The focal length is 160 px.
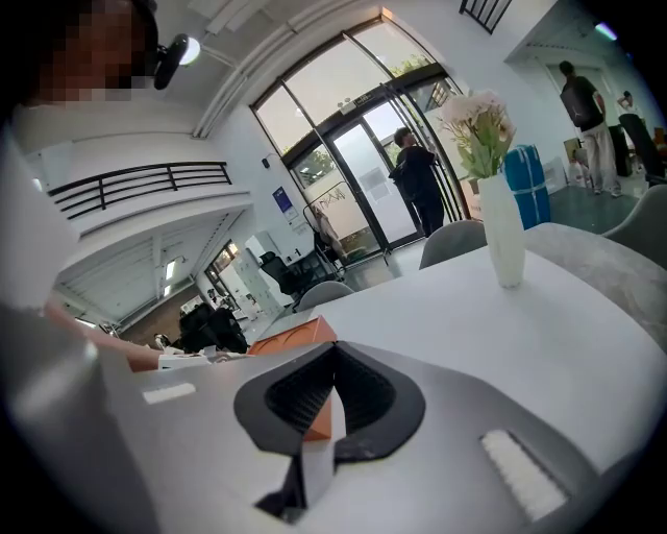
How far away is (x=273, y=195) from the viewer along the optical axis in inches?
111.11

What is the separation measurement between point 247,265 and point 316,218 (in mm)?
1934

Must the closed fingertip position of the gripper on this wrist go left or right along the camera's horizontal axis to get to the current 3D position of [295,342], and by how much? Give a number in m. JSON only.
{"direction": "left", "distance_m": 0.088}

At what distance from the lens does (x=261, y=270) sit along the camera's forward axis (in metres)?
3.193

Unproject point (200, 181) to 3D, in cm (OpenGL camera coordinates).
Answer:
(-261.8, 159.0, -227.9)

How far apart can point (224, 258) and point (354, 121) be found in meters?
4.781

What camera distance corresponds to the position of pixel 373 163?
91.04 inches

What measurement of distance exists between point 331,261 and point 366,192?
135.9 cm

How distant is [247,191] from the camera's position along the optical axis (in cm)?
291.4

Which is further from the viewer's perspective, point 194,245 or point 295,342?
point 194,245

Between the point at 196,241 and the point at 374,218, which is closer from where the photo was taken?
the point at 374,218

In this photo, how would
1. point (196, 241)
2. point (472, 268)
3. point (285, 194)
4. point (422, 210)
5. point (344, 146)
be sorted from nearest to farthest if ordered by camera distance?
point (472, 268)
point (422, 210)
point (344, 146)
point (285, 194)
point (196, 241)

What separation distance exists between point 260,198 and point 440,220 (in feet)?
10.563

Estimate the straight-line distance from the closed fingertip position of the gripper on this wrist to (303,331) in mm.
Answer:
273

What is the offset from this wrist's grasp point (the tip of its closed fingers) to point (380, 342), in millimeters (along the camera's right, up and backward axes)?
(97, -104, -182)

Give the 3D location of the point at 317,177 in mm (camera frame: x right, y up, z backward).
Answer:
(-348, 1612, -2714)

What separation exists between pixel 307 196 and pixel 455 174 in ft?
8.656

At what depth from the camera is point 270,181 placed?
2.722 metres

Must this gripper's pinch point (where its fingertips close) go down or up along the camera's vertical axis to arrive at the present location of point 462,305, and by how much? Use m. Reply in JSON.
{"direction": "down", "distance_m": 0.026}

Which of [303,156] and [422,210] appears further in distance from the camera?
[303,156]

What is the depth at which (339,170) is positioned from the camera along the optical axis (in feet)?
8.086

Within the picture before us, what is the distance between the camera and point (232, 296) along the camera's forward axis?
4546mm

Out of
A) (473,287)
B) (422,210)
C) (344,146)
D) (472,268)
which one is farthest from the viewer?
(344,146)

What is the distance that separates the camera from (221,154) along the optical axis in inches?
108.56

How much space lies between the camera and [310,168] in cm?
267.0

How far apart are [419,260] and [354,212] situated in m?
1.397

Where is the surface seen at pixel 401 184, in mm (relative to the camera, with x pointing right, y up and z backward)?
(754, 920, -1619)
